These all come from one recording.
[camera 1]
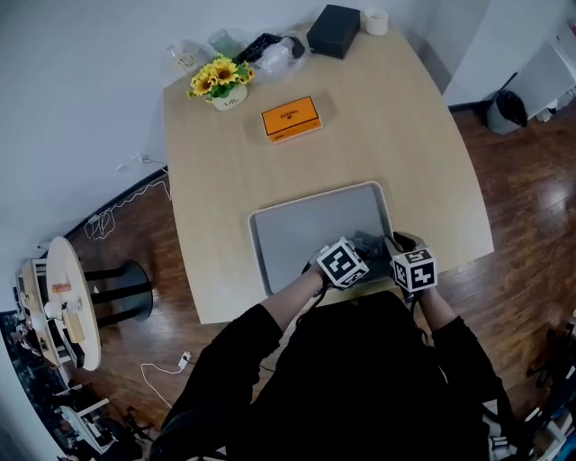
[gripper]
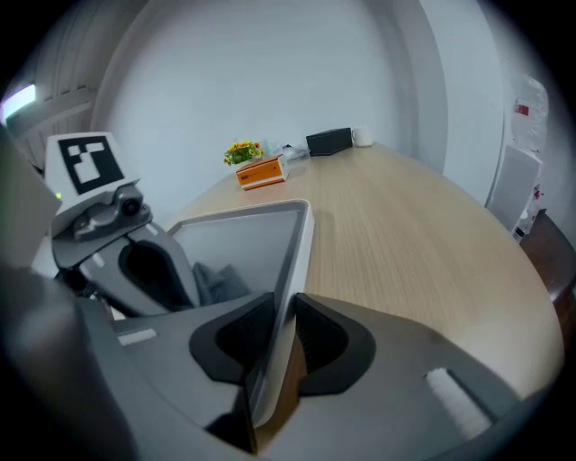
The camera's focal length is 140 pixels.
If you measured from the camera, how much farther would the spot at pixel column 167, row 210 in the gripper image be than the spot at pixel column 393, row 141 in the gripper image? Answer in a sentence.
The extra depth of the spot at pixel column 167, row 210 in the gripper image over the spot at pixel column 393, row 141 in the gripper image is 734mm.

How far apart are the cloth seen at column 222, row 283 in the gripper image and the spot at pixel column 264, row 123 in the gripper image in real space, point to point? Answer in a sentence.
Taking depth into account, the cloth seen at column 222, row 283 in the gripper image and the spot at pixel column 264, row 123 in the gripper image are 886mm apart.

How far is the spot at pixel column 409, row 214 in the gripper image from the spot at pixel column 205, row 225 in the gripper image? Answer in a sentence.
In the real scene, the spot at pixel column 409, row 214 in the gripper image and the spot at pixel column 205, row 225 in the gripper image are separated by 356mm, point to point.

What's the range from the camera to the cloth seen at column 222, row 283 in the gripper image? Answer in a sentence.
The camera sees the cloth seen at column 222, row 283 in the gripper image at a depth of 141mm.

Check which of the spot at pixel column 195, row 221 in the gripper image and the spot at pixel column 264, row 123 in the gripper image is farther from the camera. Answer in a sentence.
Measured from the camera, the farther of the spot at pixel column 195, row 221 in the gripper image and the spot at pixel column 264, row 123 in the gripper image is the spot at pixel column 264, row 123 in the gripper image.

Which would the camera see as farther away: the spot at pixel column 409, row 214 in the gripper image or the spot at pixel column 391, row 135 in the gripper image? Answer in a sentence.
Of the spot at pixel column 409, row 214 in the gripper image and the spot at pixel column 391, row 135 in the gripper image, the more remote from the camera is the spot at pixel column 391, row 135 in the gripper image.

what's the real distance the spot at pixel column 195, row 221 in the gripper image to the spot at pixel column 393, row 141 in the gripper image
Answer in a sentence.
The vector from the spot at pixel column 195, row 221 in the gripper image to the spot at pixel column 393, row 141 in the gripper image has a length of 1016mm.

